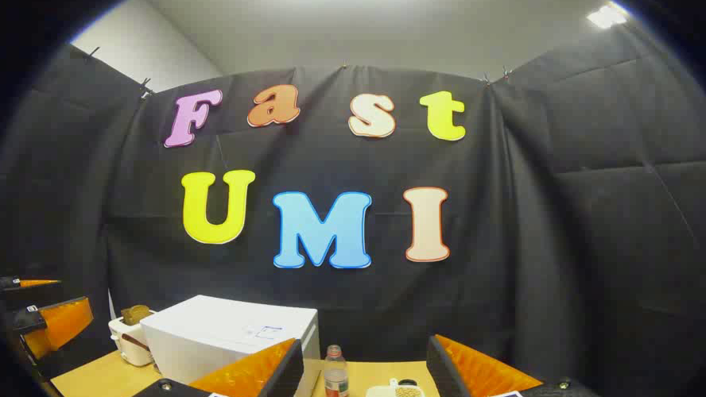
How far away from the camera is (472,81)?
3.385ft

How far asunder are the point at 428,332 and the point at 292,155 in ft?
2.986

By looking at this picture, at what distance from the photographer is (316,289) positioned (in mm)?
829

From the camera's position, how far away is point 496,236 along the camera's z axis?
0.840m

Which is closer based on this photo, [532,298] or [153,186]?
[532,298]

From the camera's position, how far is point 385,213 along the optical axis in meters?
0.890

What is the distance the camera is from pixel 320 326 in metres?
0.797

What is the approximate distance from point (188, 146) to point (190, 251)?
0.513 meters

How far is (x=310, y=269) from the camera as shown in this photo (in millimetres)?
845

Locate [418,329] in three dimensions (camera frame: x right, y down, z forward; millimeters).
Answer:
(240, 534, 790)

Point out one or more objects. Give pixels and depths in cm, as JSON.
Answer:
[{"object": "small bottle", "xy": [335, 377], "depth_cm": 43.1}, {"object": "microwave", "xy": [227, 341], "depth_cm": 39.1}]

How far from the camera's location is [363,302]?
32.22 inches

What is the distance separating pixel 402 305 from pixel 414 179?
0.523 m

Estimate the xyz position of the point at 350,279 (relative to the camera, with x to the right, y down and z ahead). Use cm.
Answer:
(-1.1, 31.5, 83.8)

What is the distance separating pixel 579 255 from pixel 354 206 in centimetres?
77.5

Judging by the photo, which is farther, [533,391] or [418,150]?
[418,150]

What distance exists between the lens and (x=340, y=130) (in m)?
0.959

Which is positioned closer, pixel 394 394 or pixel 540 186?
pixel 394 394
